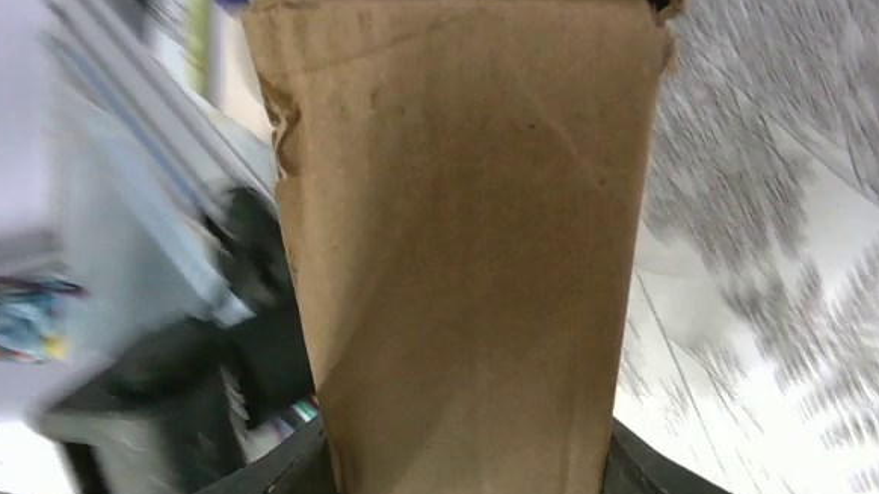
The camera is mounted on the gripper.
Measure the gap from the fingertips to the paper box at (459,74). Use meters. roughly 0.085 meters
